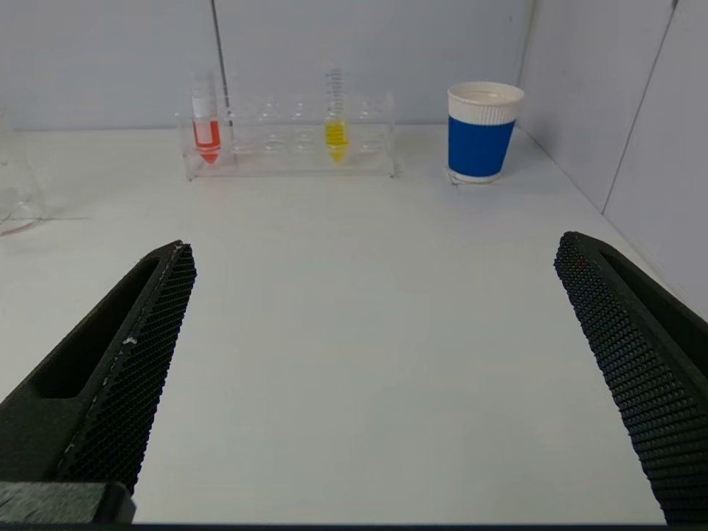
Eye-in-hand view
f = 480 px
1. the blue paper cup @ (484,102) broader than 30 millimeters
Yes
2. How long does the blue paper cup @ (484,102) measure from end to end?
Approx. 106 millimeters
3. Where along the depth axis is the blue paper cup @ (484,102), counting from the camera?
Approx. 470 millimeters
